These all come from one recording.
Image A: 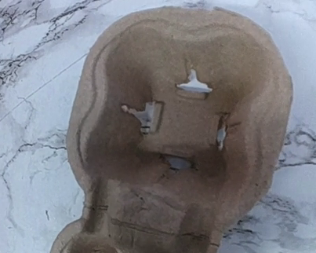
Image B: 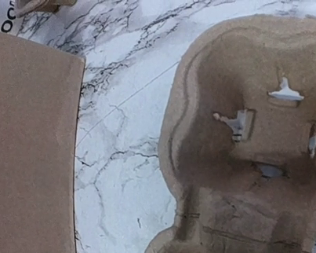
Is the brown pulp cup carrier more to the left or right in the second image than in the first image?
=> right
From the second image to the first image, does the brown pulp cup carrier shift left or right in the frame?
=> left
